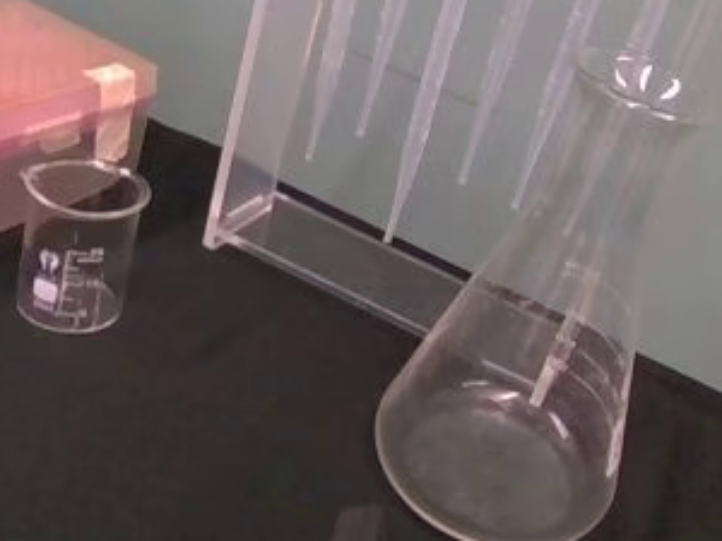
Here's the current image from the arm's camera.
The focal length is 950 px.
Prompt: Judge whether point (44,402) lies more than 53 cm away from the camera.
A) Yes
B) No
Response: B

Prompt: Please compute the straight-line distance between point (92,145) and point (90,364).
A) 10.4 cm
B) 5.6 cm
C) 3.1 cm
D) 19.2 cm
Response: A

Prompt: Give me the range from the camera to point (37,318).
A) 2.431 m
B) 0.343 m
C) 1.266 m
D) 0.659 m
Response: B

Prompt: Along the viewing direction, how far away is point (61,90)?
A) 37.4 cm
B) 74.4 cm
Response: A

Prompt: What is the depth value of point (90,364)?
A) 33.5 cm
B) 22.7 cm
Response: A

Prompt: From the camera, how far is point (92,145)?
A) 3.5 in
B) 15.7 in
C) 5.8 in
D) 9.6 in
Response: B

